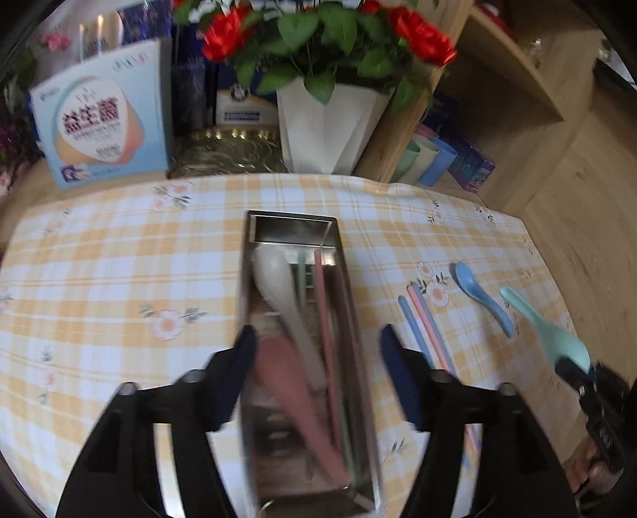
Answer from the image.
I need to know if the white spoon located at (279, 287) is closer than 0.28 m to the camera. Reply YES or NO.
YES
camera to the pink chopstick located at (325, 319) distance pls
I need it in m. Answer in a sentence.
It's about 0.23 m away.
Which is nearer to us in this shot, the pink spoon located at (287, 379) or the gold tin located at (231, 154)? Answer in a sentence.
The pink spoon sits closer.
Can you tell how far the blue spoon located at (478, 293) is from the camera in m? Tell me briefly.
Approximately 0.29 m.
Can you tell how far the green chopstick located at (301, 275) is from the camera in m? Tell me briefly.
Estimated at 0.26 m.
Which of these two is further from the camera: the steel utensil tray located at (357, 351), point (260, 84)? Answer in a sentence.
It would be point (260, 84).
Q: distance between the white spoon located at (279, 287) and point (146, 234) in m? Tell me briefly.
~0.18 m
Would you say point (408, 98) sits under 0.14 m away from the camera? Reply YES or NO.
NO
